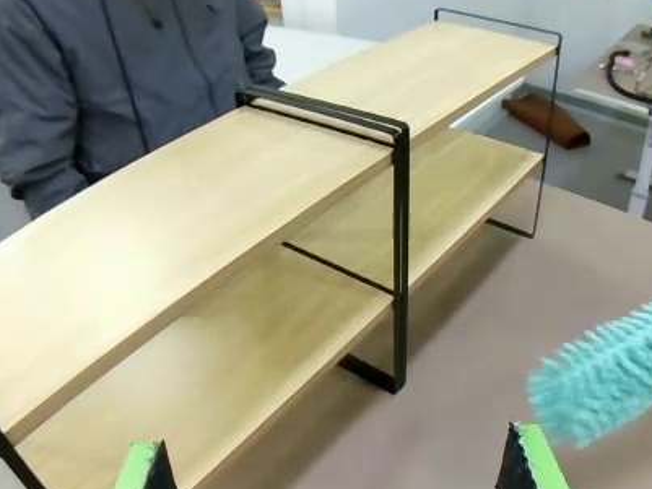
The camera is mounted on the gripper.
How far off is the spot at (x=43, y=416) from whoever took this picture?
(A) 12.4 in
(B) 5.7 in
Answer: (A) 12.4 in
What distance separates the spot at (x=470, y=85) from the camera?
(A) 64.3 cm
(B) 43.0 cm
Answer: (A) 64.3 cm
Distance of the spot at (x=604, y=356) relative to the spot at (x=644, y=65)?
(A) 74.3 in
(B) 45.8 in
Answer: (A) 74.3 in
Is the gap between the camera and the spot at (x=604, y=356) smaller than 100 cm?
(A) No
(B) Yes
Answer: (B) Yes
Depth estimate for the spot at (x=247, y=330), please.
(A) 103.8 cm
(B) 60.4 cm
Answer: (B) 60.4 cm
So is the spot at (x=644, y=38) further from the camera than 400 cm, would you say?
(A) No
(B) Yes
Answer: (A) No
